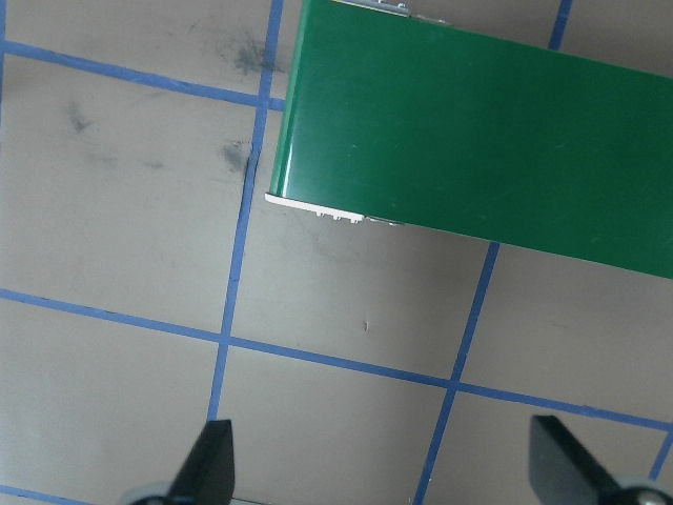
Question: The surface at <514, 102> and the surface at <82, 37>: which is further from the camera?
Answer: surface at <82, 37>

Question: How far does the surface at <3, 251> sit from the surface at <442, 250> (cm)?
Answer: 43.4

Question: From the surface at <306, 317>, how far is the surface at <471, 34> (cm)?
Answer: 29.4

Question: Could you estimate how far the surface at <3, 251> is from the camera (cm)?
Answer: 48.3

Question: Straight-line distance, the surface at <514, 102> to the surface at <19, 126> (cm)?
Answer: 44.1

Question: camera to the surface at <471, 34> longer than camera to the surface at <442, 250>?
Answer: Nope.

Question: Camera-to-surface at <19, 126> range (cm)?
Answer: 45.2

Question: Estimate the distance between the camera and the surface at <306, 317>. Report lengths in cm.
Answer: 49.2

